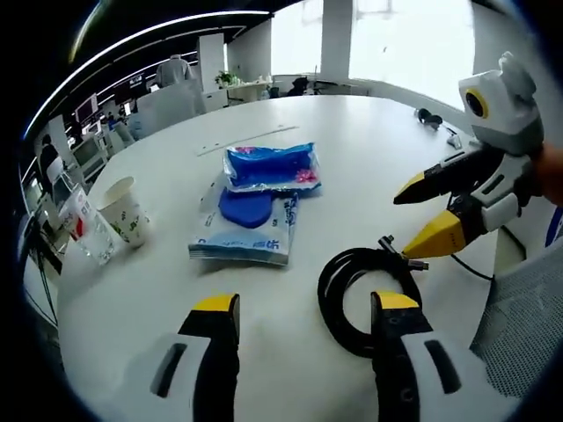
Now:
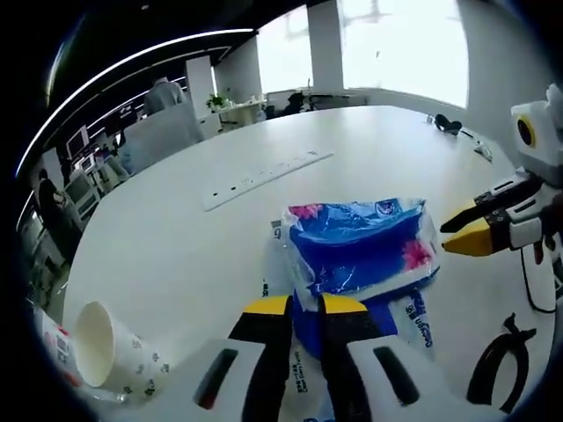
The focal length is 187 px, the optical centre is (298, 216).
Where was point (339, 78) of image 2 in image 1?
[346, 68]
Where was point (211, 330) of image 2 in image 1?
[180, 207]
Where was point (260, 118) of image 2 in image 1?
[264, 97]
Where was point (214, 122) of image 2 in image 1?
[220, 98]
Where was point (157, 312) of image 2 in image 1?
[152, 204]
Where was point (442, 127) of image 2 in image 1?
[422, 120]
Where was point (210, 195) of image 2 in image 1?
[201, 147]
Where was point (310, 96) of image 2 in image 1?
[315, 81]
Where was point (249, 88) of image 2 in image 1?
[259, 68]
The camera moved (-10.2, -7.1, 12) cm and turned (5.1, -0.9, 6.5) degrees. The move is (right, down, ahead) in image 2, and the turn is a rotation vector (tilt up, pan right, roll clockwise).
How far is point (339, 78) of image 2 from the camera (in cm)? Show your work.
In image 1: (346, 68)
Lens distortion: too large to triangulate
Depth ≈ 209.3 cm
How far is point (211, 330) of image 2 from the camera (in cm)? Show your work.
In image 1: (180, 207)
Lens distortion: too large to triangulate
Depth ≈ 12.8 cm
